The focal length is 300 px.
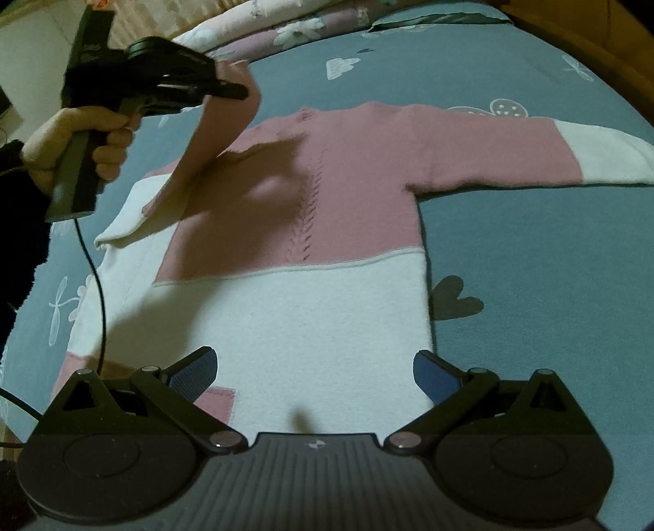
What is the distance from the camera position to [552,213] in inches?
7.89

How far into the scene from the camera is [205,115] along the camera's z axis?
260 millimetres

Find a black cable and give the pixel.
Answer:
[96,277]

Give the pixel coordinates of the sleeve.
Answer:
(204,163)

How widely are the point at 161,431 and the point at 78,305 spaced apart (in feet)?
1.466

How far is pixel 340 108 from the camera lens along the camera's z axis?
0.384 m

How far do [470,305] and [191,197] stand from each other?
1.154ft

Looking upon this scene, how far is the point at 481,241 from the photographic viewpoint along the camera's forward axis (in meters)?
0.211

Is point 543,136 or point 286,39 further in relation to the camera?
point 286,39

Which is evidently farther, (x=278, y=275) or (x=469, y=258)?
(x=278, y=275)

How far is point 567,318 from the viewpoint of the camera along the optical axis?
0.157 metres

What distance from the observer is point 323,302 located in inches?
8.81

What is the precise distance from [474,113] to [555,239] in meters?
0.213

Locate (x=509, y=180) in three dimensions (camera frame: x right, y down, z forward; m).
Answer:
(0.172, -0.091, 0.226)

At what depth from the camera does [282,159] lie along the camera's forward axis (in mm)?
342

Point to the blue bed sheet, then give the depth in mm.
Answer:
[552,286], 173 mm

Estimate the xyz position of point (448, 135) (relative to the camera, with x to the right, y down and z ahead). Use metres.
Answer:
(0.138, -0.155, 0.277)

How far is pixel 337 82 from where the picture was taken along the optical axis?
44.8cm

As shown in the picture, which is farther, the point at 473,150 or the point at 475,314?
the point at 473,150

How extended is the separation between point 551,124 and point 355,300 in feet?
1.061
